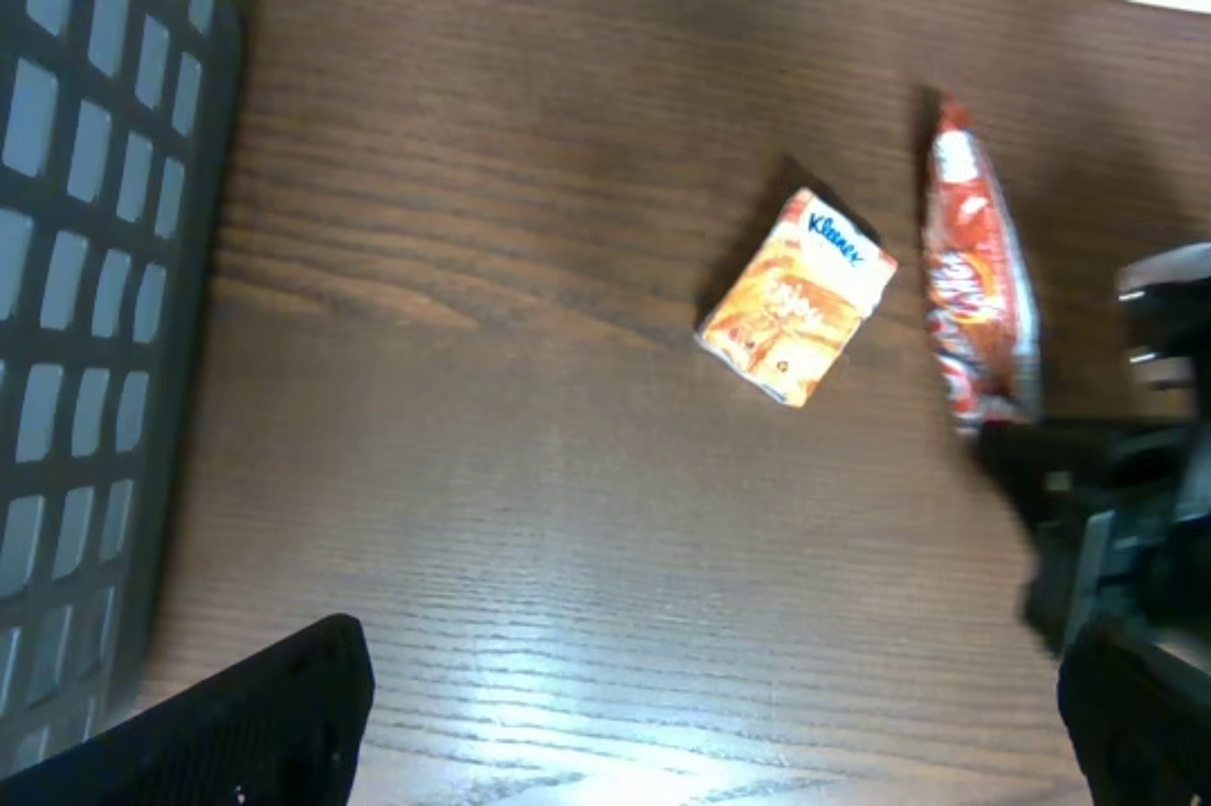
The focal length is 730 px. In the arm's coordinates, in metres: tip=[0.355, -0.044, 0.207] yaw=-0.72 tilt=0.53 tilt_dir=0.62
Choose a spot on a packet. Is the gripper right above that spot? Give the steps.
Packet: at (791, 310)
Where the gripper would land: (640, 510)
Error right in the image ≈ 0.056 m
Error up in the image ≈ 0.081 m
Image right, in the arm's axes = (cos(yaw), sin(yaw)) = (cos(-0.72), sin(-0.72)) = (0.752, -0.659)
Image up, in the arm's axes = (-sin(yaw), cos(yaw)) = (0.659, 0.752)
Move = error right * image right + error up * image up = 0.056 * (0.752, -0.659) + 0.081 * (0.659, 0.752) = (0.095, 0.024) m
Target = tip + move = (0.355, -0.044) + (0.095, 0.024) = (0.450, -0.020) m
Distance to move = sqrt(0.095^2 + 0.024^2) = 0.098 m
Lined up (within 0.02 m)? 0.098 >= 0.02, so no
